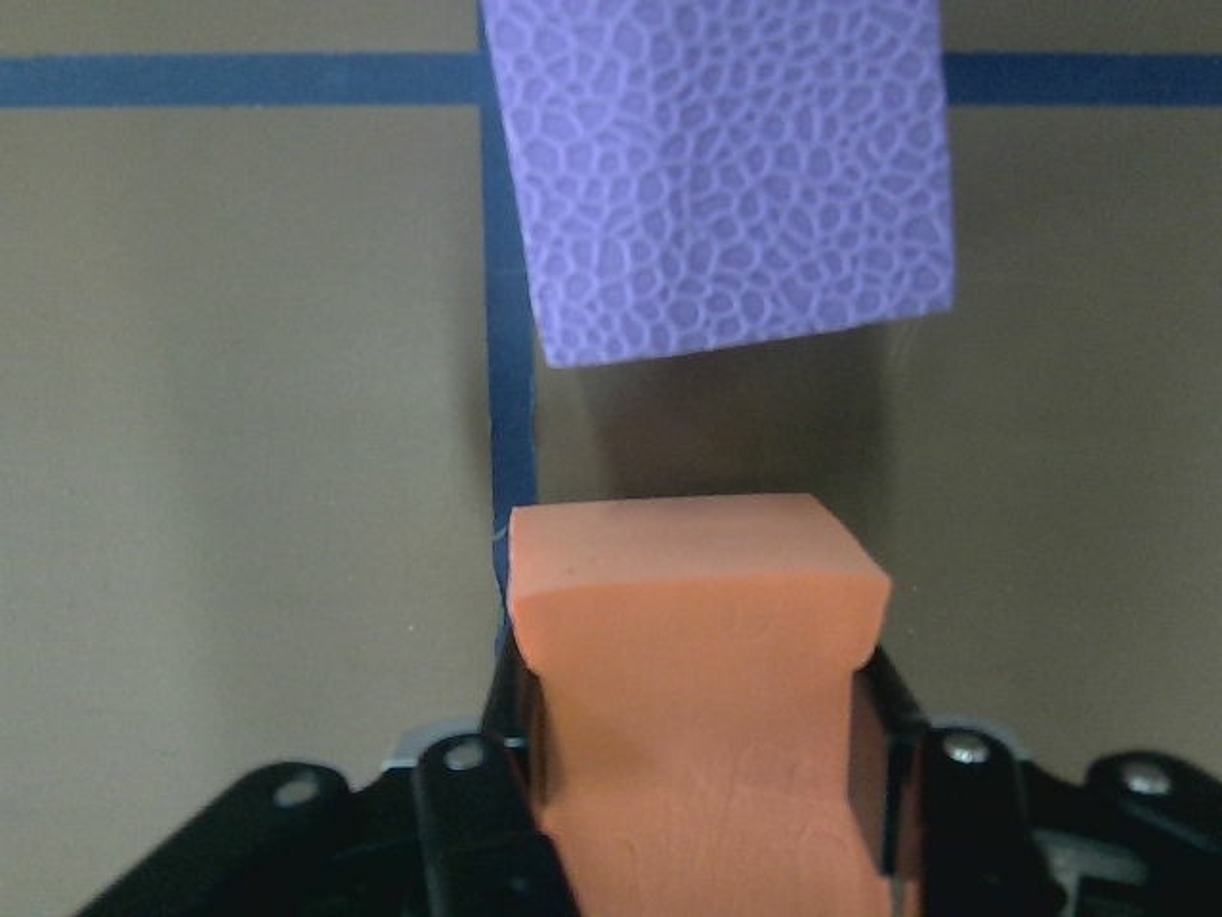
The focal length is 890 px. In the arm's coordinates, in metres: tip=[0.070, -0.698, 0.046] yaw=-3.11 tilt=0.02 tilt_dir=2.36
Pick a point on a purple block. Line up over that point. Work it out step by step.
Purple block: pixel (732, 163)
Spot straight below the gripper: (691, 672)
Offset right in the image ≈ 0.005 m
Offset up in the image ≈ 0.085 m
Image right, in the arm's axes = (cos(yaw), sin(yaw)) = (cos(-3.11), sin(-3.11)) = (-1.000, -0.032)
Image up, in the arm's axes = (-sin(yaw), cos(yaw)) = (0.032, -1.000)
Move = offset right * image right + offset up * image up = 0.005 * (-1.000, -0.032) + 0.085 * (0.032, -1.000) = (-0.002, -0.085) m
Target = tip + move = (0.070, -0.698) + (-0.002, -0.085) = (0.068, -0.783) m
Distance to move = sqrt((-0.002)^2 + (-0.085)^2) = 0.085 m
Lined up to begin with (within 0.02 m)? 0.085 >= 0.02, so no
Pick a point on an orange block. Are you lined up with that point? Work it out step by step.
Orange block: pixel (697, 631)
Spot straight below the gripper: (691, 672)
Offset right in the image ≈ 0.001 m
Offset up in the image ≈ 0.017 m
Image right, in the arm's axes = (cos(yaw), sin(yaw)) = (cos(-3.11), sin(-3.11)) = (-1.000, -0.032)
Image up, in the arm's axes = (-sin(yaw), cos(yaw)) = (0.032, -1.000)
Move = offset right * image right + offset up * image up = 0.001 * (-1.000, -0.032) + 0.017 * (0.032, -1.000) = (0.000, -0.017) m
Target = tip + move = (0.070, -0.698) + (0.000, -0.017) = (0.070, -0.715) m
Distance to move = sqrt(0.000^2 + (-0.017)^2) = 0.017 m
Lined up (within 0.02 m)? 0.017 < 0.02, so yes
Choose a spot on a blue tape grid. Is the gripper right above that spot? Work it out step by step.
Blue tape grid: pixel (83, 81)
Spot straight below the gripper: (691, 672)
Offset right in the image ≈ -0.119 m
Offset up in the image ≈ 0.109 m
Image right, in the arm's axes = (cos(yaw), sin(yaw)) = (cos(-3.11), sin(-3.11)) = (-1.000, -0.032)
Image up, in the arm's axes = (-sin(yaw), cos(yaw)) = (0.032, -1.000)
Move = offset right * image right + offset up * image up = -0.119 * (-1.000, -0.032) + 0.109 * (0.032, -1.000) = (0.122, -0.105) m
Target = tip + move = (0.070, -0.698) + (0.122, -0.105) = (0.192, -0.803) m
Distance to move = sqrt(0.122^2 + (-0.105)^2) = 0.161 m
Lined up (within 0.02 m)? 0.161 >= 0.02, so no
